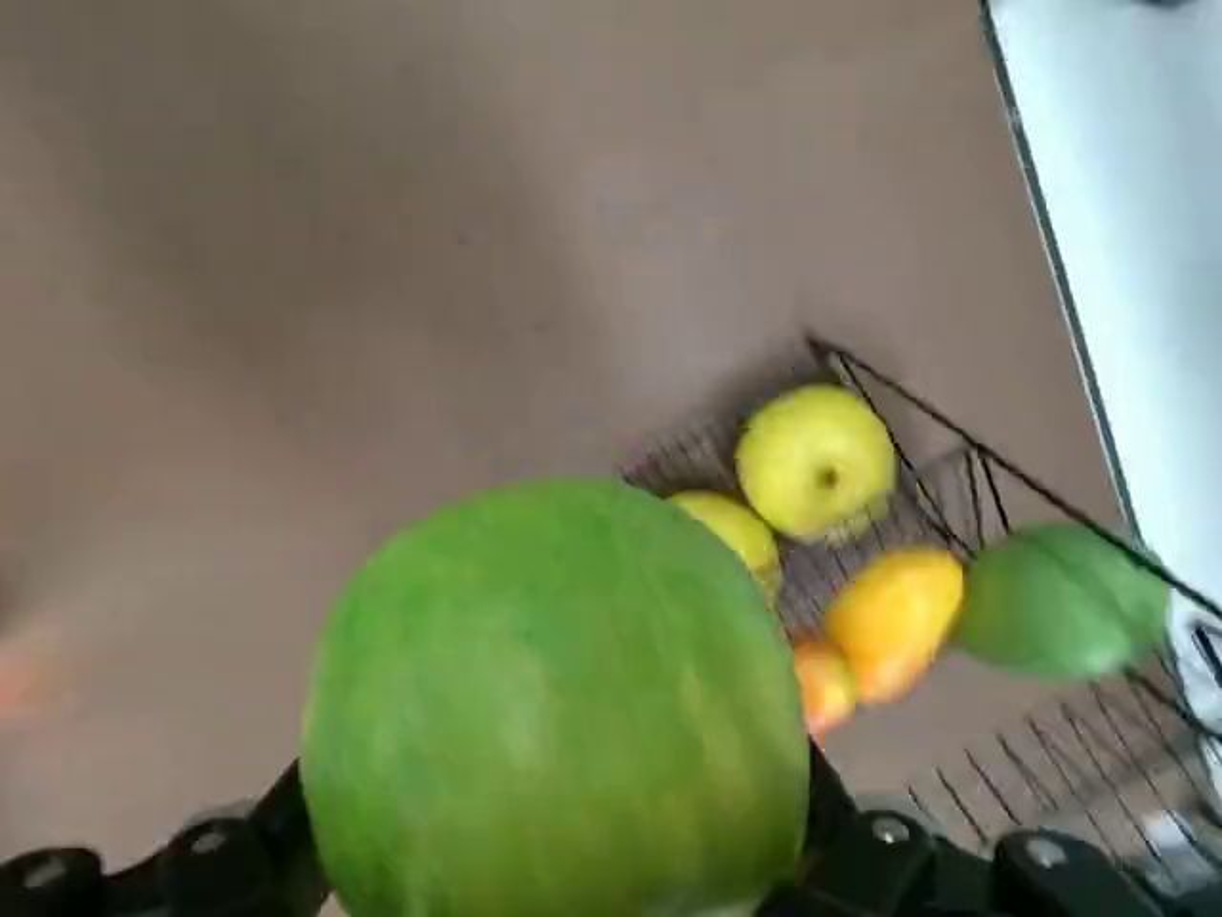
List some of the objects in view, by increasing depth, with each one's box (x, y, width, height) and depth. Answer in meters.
1. yellow orange mango: [825, 546, 139, 157], 0.406 m
2. yellow apple: [735, 384, 162, 157], 0.498 m
3. yellow apple: [668, 491, 115, 109], 0.525 m
4. black wire basket: [624, 338, 598, 554], 0.650 m

